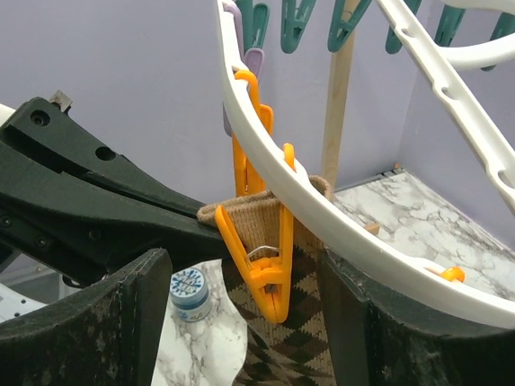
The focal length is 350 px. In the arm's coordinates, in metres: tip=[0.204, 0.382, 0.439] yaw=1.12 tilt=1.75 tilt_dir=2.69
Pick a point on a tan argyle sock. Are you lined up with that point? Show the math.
Tan argyle sock: pixel (275, 357)
Spot straight below the gripper: (245, 304)
Gap right in the picture ≈ 0.014 m
Gap up in the picture ≈ -0.006 m
Picture right, in the arm's axes = (cos(yaw), sin(yaw)) = (cos(1.12), sin(1.12)) = (0.436, 0.900)
Picture up, in the arm's axes = (-sin(yaw), cos(yaw)) = (-0.900, 0.436)
Move = gap right × picture right + gap up × picture up = 0.014 × (0.436, 0.900) + (-0.006) × (-0.900, 0.436) = (0.012, 0.010) m
New position = tip + move = (0.204, 0.382) + (0.012, 0.010) = (0.216, 0.392) m
Distance to move = √(0.012² + 0.010²) = 0.016 m
Lined up (within 0.02 m)? 0.016 < 0.02, so yes
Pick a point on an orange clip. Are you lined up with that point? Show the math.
Orange clip: pixel (265, 276)
Spot straight below the gripper: (245, 304)
Gap right in the picture ≈ 0.010 m
Gap up in the picture ≈ -0.006 m (as if seen from straight overhead; perspective puts the point's pixel above the landing spot)
Picture right, in the arm's axes = (cos(yaw), sin(yaw)) = (cos(1.12), sin(1.12)) = (0.436, 0.900)
Picture up, in the arm's axes = (-sin(yaw), cos(yaw)) = (-0.900, 0.436)
Move = gap right × picture right + gap up × picture up = 0.010 × (0.436, 0.900) + (-0.006) × (-0.900, 0.436) = (0.010, 0.006) m
New position = tip + move = (0.204, 0.382) + (0.010, 0.006) = (0.214, 0.388) m
Distance to move = √(0.010² + 0.006²) = 0.012 m
Lined up (within 0.02 m)? 0.012 < 0.02, so yes
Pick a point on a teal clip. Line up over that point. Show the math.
Teal clip: pixel (341, 30)
Spot straight below the gripper: (245, 304)
Gap right in the picture ≈ 0.090 m
Gap up in the picture ≈ 0.265 m
Picture right, in the arm's axes = (cos(yaw), sin(yaw)) = (cos(1.12), sin(1.12)) = (0.436, 0.900)
Picture up, in the arm's axes = (-sin(yaw), cos(yaw)) = (-0.900, 0.436)
Move = gap right × picture right + gap up × picture up = 0.090 × (0.436, 0.900) + 0.265 × (-0.900, 0.436) = (-0.199, 0.197) m
New position = tip + move = (0.204, 0.382) + (-0.199, 0.197) = (0.005, 0.579) m
Distance to move = √((-0.199)² + 0.197²) = 0.280 m
Lined up before moving (within 0.02 m)? 0.280 ≥ 0.02, so no
